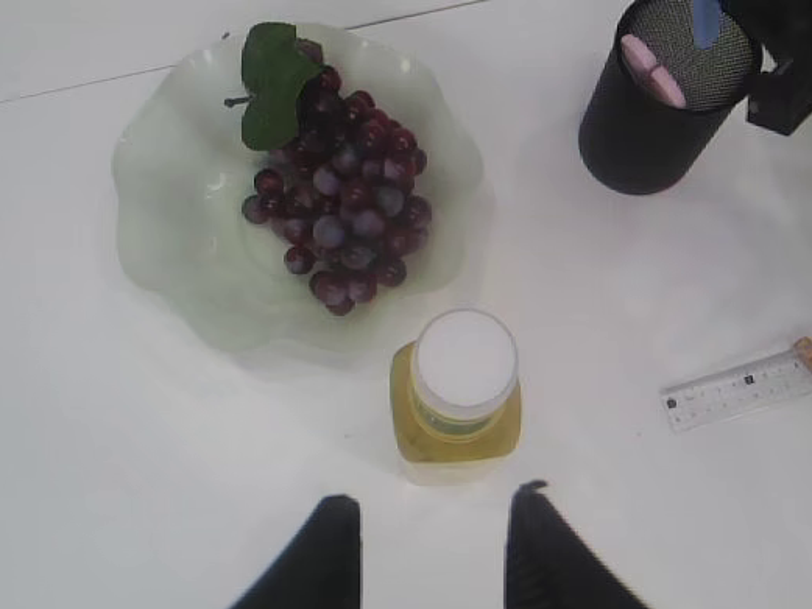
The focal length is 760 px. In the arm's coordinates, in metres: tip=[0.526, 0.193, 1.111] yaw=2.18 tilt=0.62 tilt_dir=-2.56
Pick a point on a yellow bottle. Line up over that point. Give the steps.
Yellow bottle: pixel (462, 391)
Where the gripper would land: (413, 549)
Error right in the picture ~ 0.015 m
Error up in the picture ~ 0.055 m
Picture right, in the arm's axes = (cos(yaw), sin(yaw)) = (cos(2.18), sin(2.18)) = (-0.572, 0.820)
Picture up, in the arm's axes = (-sin(yaw), cos(yaw)) = (-0.820, -0.572)
Move = error right * picture right + error up * picture up = 0.015 * (-0.572, 0.820) + 0.055 * (-0.820, -0.572) = (-0.054, -0.019) m
New position = tip + move = (0.526, 0.193) + (-0.054, -0.019) = (0.472, 0.174) m
Length of the move = sqrt((-0.054)**2 + (-0.019)**2) = 0.057 m
Lined up before the move (within 0.02 m)? 0.057 >= 0.02, so no
